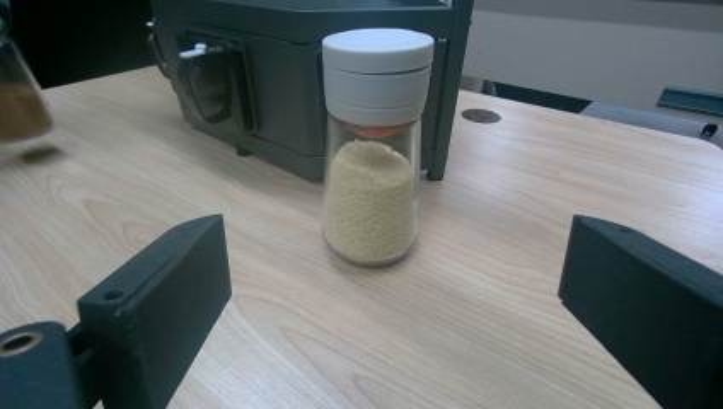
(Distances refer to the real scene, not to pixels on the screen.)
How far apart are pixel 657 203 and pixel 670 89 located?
1294 mm

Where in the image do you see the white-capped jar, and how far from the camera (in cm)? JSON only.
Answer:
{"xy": [372, 145], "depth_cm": 21.6}

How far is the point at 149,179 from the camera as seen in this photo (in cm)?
36.1

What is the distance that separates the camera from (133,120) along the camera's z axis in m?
0.482

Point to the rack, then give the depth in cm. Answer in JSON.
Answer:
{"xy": [299, 77], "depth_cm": 29.6}

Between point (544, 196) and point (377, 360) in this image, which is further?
point (544, 196)

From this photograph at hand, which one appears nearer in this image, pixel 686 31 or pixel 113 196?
pixel 113 196

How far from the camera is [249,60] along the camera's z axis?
323mm

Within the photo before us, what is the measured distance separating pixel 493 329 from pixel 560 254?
98 mm

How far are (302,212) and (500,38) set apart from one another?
1.449m

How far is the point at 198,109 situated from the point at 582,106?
179.4 centimetres

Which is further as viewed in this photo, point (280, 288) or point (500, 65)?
point (500, 65)

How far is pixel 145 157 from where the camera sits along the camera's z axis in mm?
398

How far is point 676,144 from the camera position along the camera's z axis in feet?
1.476

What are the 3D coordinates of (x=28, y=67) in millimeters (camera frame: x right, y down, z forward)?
(-324, -135, 360)

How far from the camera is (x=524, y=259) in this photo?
27.4 cm

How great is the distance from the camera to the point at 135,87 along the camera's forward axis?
591 millimetres

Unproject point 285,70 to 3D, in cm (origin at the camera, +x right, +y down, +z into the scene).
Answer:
(-6.0, -11.0, 30.1)

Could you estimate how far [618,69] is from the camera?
1.313 metres
